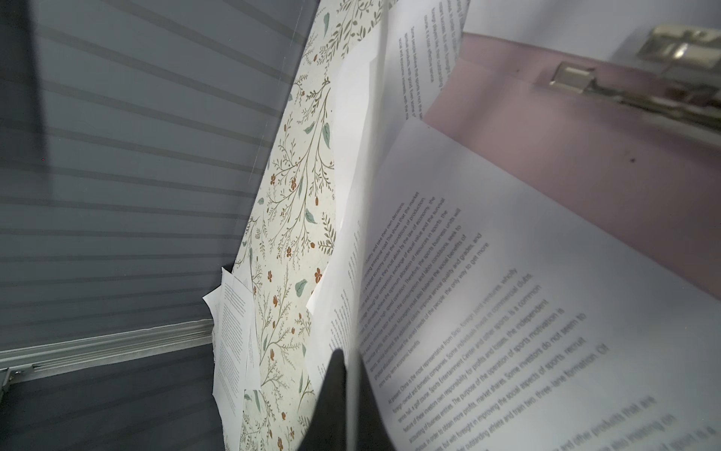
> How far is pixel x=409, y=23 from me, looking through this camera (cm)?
Around 21.0 centimetres.
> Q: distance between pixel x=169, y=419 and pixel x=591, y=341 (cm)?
About 77.0 centimetres.
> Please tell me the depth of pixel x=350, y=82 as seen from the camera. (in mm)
Roughly 269 millimetres.
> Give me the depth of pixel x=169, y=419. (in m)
About 0.562 metres.
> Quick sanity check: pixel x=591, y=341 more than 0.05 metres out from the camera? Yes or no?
Yes.
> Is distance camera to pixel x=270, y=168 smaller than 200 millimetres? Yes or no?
No.
